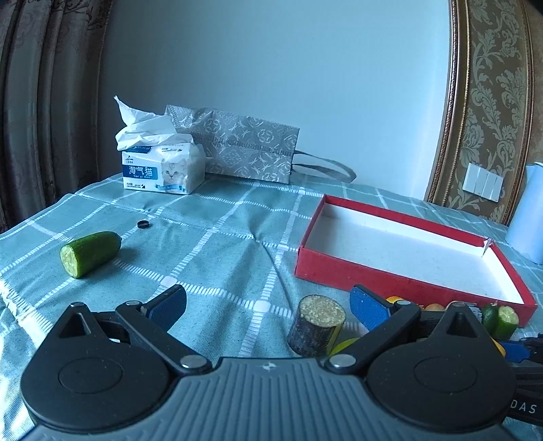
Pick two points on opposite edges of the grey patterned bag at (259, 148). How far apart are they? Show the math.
Actual span ≈ 11.7 cm
Endpoints: (253, 179), (265, 120)
Span in pixels = √((265 − 253)² + (179 − 120)²) = 60 px
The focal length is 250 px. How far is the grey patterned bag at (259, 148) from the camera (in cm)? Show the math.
Depth = focal length × actual span / span in pixels = 250 × 11.7 / 60 = 48.8 cm
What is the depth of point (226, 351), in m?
0.16
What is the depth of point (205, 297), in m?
0.20
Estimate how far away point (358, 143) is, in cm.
71.4
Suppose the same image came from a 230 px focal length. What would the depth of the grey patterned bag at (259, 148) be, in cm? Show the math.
Depth = focal length × actual span / span in pixels = 230 × 11.7 / 60 = 44.9 cm
